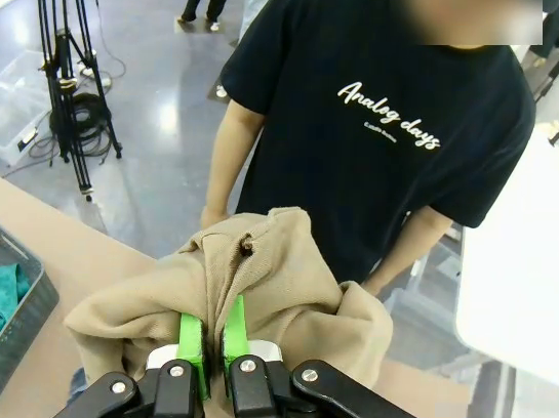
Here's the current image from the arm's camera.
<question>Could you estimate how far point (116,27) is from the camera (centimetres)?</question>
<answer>248.8 cm</answer>
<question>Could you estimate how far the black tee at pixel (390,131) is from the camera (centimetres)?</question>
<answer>47.1 cm</answer>
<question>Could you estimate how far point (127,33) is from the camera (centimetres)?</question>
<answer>246.3 cm</answer>
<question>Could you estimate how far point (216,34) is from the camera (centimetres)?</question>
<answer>265.5 cm</answer>
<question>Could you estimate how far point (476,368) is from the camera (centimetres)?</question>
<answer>160.7 cm</answer>
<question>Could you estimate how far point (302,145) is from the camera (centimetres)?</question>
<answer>55.8 cm</answer>
